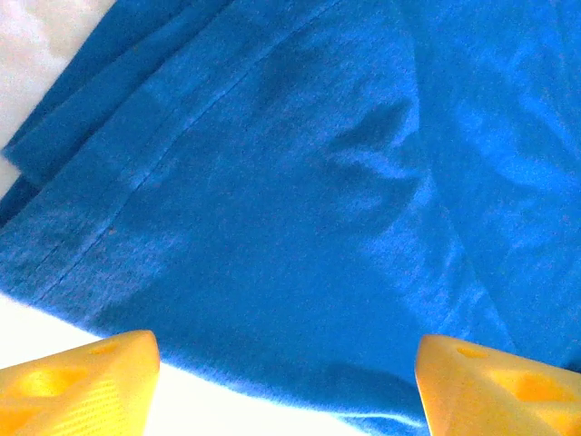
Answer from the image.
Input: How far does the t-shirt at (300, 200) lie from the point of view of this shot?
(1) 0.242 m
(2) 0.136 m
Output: (2) 0.136 m
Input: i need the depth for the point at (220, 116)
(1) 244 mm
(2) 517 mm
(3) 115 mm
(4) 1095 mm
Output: (3) 115 mm
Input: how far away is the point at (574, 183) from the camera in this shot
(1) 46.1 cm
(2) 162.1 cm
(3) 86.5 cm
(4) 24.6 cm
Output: (4) 24.6 cm
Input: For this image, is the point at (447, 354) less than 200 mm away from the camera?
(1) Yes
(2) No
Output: (1) Yes
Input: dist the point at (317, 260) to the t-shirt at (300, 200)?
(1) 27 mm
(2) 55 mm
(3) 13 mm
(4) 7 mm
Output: (1) 27 mm
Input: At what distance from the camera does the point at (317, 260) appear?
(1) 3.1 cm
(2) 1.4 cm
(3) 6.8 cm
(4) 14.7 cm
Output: (4) 14.7 cm
